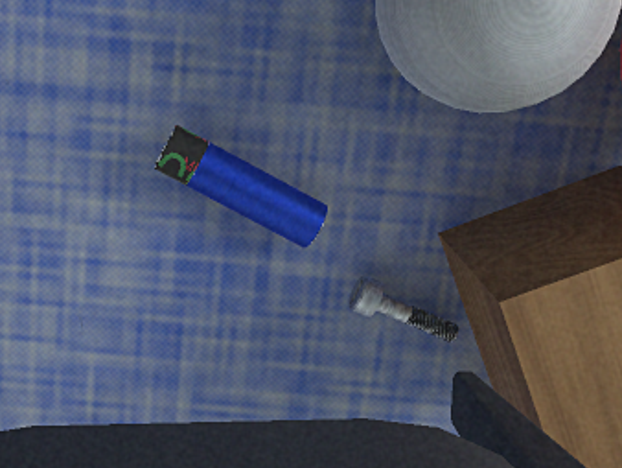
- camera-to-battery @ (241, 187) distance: 222 millimeters
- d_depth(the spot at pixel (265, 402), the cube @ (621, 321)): 60 millimeters
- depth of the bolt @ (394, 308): 244 millimeters
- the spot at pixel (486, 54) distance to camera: 180 millimeters
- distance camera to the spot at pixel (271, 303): 248 millimeters
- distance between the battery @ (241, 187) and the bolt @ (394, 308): 60 millimeters
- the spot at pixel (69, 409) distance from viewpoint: 252 millimeters
